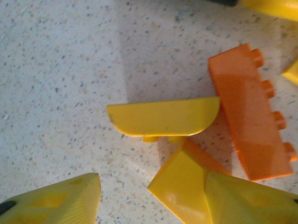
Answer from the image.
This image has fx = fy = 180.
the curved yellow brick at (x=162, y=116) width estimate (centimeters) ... 1.9
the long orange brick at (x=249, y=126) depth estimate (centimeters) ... 8.5
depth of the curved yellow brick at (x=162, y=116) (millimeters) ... 98
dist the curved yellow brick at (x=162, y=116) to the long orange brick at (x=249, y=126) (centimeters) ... 4.2
